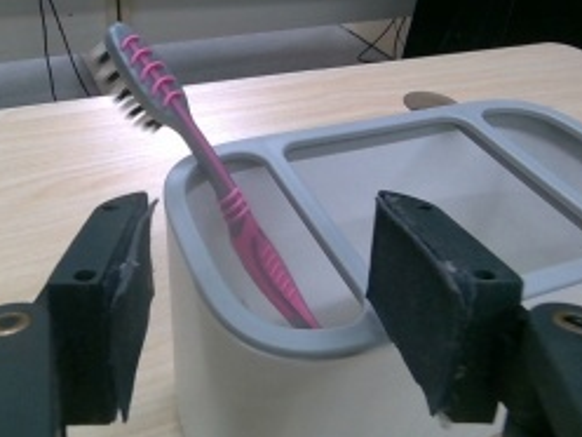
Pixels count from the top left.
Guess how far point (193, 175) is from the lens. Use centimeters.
Maybe 14.2 cm.
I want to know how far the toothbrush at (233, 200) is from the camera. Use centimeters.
Depth: 14.2 cm.
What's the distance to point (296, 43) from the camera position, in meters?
Somewhere near 1.868 m.
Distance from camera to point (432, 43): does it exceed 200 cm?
No.
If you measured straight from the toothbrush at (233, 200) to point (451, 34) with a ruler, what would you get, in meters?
Looks like 1.428 m.
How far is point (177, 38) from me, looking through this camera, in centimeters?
Around 145.7 cm.
